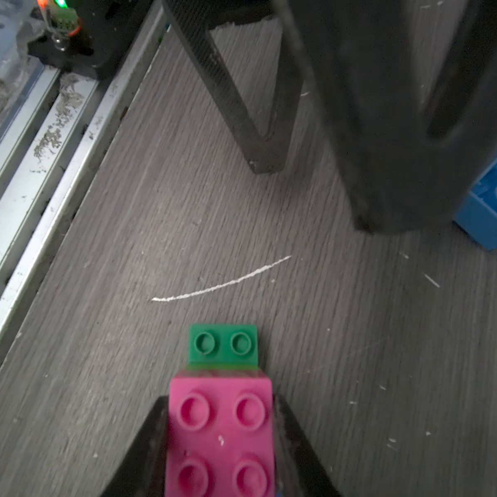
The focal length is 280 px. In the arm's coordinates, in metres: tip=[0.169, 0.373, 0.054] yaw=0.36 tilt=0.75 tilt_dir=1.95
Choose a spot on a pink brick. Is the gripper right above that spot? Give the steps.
Pink brick: pixel (220, 429)
Going straight down, the gripper lands at: (227, 409)
Error right in the picture ~ -0.002 m
Error up in the picture ~ -0.002 m
Picture right, in the arm's axes = (cos(yaw), sin(yaw)) = (cos(0.36), sin(0.36)) = (0.936, 0.352)
Picture up, in the arm's axes = (-sin(yaw), cos(yaw)) = (-0.352, 0.936)
Move = error right * picture right + error up * picture up = -0.002 * (0.936, 0.352) + (-0.002) * (-0.352, 0.936) = (-0.001, -0.003) m
Target = tip + move = (0.169, 0.373) + (-0.001, -0.003) = (0.168, 0.370) m
Distance to move = sqrt((-0.001)**2 + (-0.003)**2) = 0.003 m
Lined up (within 0.02 m)? 0.003 < 0.02, so yes
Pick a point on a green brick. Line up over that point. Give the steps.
Green brick: pixel (224, 344)
Going straight down, the gripper lands at: (227, 409)
Error right in the picture ~ -0.002 m
Error up in the picture ~ 0.019 m
Picture right, in the arm's axes = (cos(yaw), sin(yaw)) = (cos(0.36), sin(0.36)) = (0.936, 0.352)
Picture up, in the arm's axes = (-sin(yaw), cos(yaw)) = (-0.352, 0.936)
Move = error right * picture right + error up * picture up = -0.002 * (0.936, 0.352) + 0.019 * (-0.352, 0.936) = (-0.009, 0.017) m
Target = tip + move = (0.169, 0.373) + (-0.009, 0.017) = (0.160, 0.390) m
Distance to move = sqrt((-0.009)**2 + 0.017**2) = 0.019 m
Lined up before the move (within 0.02 m)? 0.019 < 0.02, so yes
